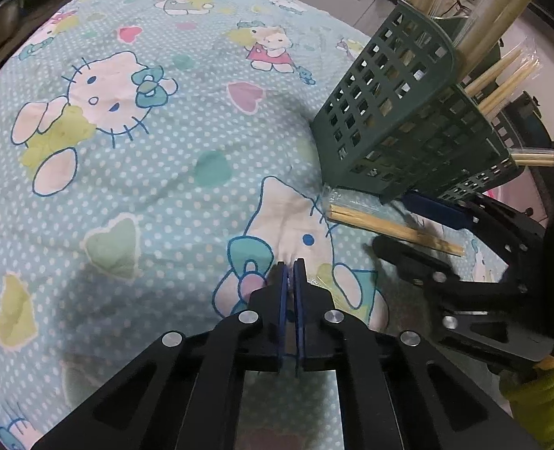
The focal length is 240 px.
(1) What distance is the surface at (419, 195) from the camera at? Answer in a sentence.
Solution: From the viewpoint of this photo, the surface at (419, 195) is 6.3 inches away.
(2) What distance is the Hello Kitty cloth at (128, 158) from the camera at? Answer in a sentence.
Solution: From the viewpoint of this photo, the Hello Kitty cloth at (128, 158) is 4.2 inches away.
(3) What distance is the green lattice utensil holder at (397, 119) from the camera at? Answer in a sentence.
Solution: From the viewpoint of this photo, the green lattice utensil holder at (397, 119) is 4.0 inches away.
(4) What distance is the surface at (171, 259) from the camera at? Answer in a sentence.
Solution: From the viewpoint of this photo, the surface at (171, 259) is 4.0 inches away.
(5) What distance is the surface at (306, 248) from the camera at? Answer in a sentence.
Solution: From the viewpoint of this photo, the surface at (306, 248) is 5.2 inches away.
(6) What distance is the surface at (199, 181) from the camera at? Answer in a sentence.
Solution: From the viewpoint of this photo, the surface at (199, 181) is 4.7 inches away.
